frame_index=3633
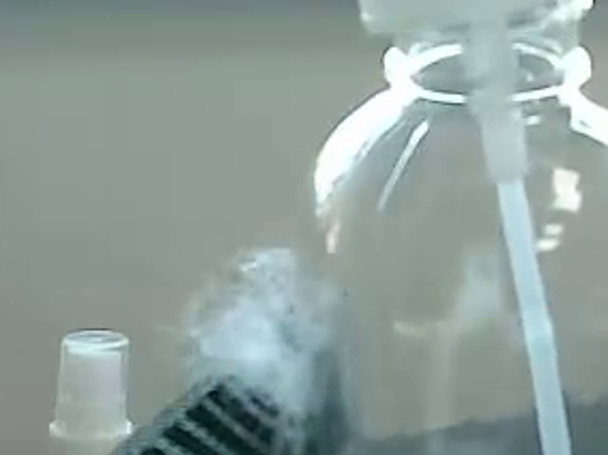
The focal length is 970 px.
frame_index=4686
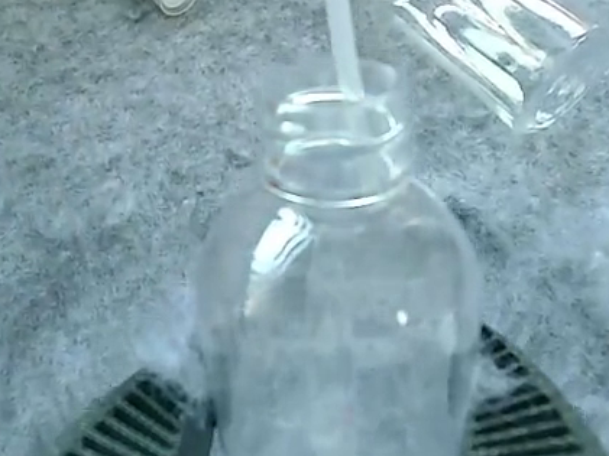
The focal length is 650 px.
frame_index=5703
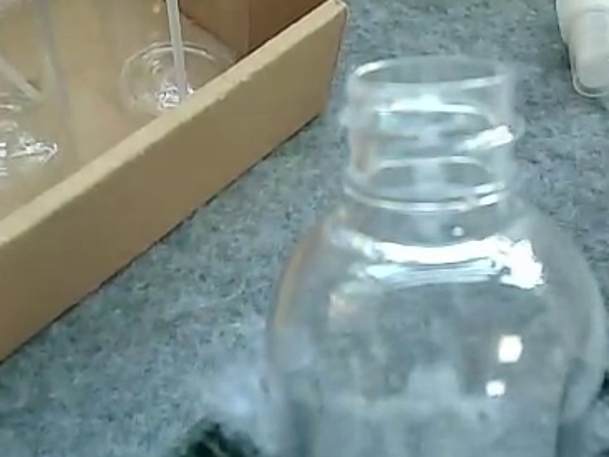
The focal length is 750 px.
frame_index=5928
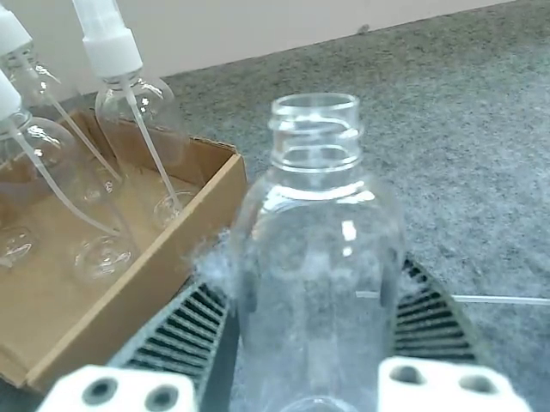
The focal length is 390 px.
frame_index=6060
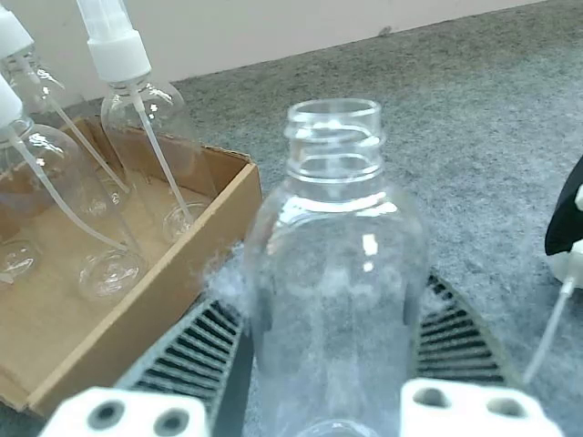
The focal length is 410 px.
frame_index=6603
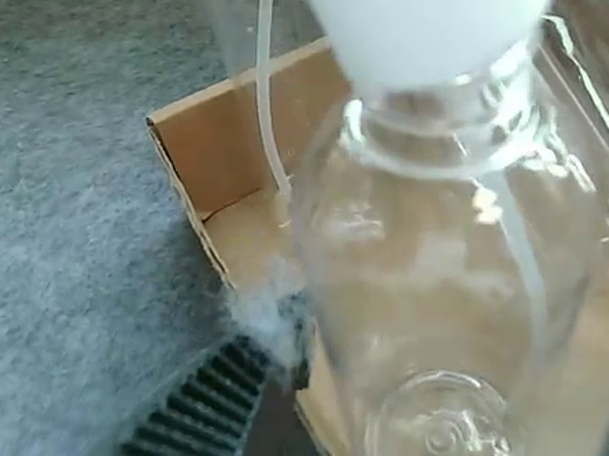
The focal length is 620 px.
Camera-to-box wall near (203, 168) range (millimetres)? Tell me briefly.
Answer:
Depth: 190 mm.
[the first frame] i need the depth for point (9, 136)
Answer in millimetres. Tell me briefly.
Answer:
Somewhere near 447 mm.
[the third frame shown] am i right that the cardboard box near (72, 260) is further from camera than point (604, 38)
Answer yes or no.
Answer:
No
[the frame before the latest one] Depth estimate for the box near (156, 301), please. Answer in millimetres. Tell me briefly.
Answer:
Roughly 188 mm.
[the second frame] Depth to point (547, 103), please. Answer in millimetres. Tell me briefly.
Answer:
It's roughly 236 mm from the lens.
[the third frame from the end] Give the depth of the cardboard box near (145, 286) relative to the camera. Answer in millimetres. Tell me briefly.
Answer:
It's 187 mm away.
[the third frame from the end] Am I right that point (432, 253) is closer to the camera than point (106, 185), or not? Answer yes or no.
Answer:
Yes
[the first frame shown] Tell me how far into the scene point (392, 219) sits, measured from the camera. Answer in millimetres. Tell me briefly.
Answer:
I'd estimate 103 mm.
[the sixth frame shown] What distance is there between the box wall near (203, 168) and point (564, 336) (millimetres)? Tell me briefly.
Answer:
Straight line: 112 mm.
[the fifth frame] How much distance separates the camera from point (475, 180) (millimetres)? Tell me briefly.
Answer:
Somewhere near 262 mm.
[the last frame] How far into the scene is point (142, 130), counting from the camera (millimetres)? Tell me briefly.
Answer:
It's about 247 mm away.
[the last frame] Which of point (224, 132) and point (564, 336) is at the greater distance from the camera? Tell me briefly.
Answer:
It's point (224, 132).
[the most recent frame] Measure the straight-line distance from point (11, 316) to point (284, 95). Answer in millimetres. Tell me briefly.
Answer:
Roughly 107 mm.
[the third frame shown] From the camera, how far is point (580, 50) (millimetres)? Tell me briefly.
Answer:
It's about 264 mm away.
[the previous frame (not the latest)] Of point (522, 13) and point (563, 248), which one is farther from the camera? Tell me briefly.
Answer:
Point (522, 13), it's more distant.
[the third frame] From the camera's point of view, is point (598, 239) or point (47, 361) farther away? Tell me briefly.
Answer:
Point (598, 239) is the more distant one.
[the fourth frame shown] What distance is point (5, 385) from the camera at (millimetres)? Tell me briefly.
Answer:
190 mm or so.
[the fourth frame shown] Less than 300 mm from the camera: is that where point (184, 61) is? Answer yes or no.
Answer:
No
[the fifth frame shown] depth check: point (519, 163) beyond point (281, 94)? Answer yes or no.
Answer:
No
